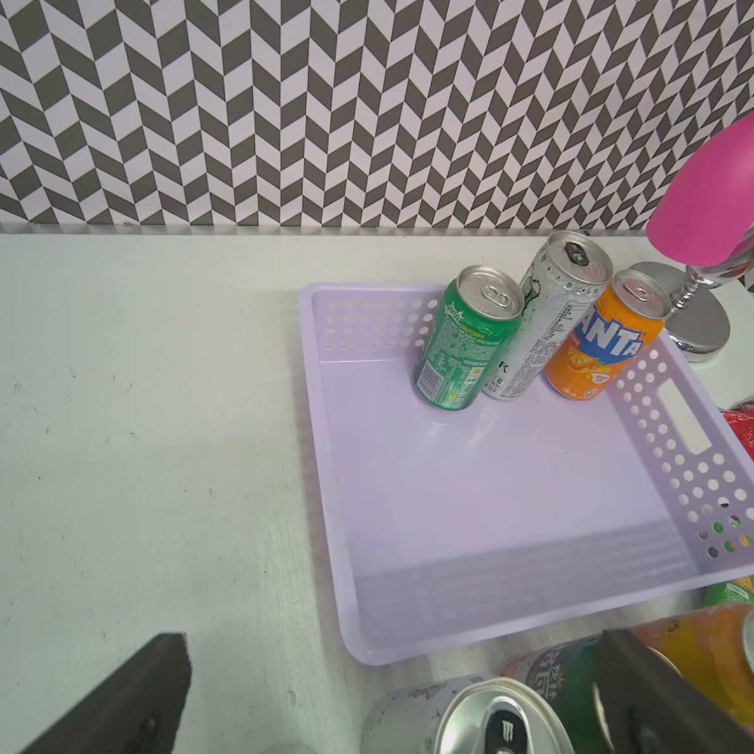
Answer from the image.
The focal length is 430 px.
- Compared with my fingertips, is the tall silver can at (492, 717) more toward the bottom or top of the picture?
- bottom
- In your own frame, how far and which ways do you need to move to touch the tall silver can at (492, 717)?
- right: 0.045 metres, down: 0.082 metres, forward: 0.030 metres
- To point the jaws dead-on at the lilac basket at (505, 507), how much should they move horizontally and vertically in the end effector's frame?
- right: 0.116 metres, down: 0.156 metres
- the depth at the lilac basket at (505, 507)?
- 0.368 metres
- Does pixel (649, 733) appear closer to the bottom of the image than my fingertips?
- yes
